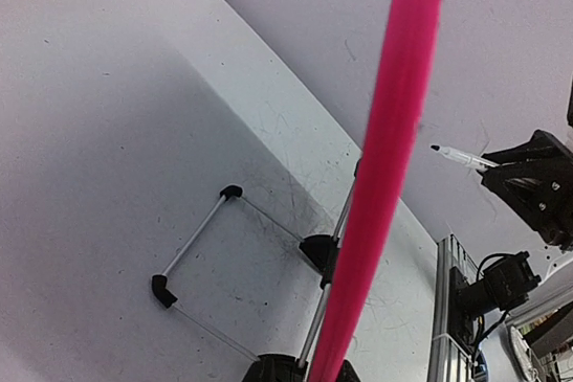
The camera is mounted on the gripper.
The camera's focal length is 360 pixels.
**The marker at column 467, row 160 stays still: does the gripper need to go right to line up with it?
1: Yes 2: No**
1

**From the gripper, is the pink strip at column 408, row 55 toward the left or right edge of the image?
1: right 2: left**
1

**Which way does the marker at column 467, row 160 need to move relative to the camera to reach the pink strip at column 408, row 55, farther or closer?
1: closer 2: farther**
1

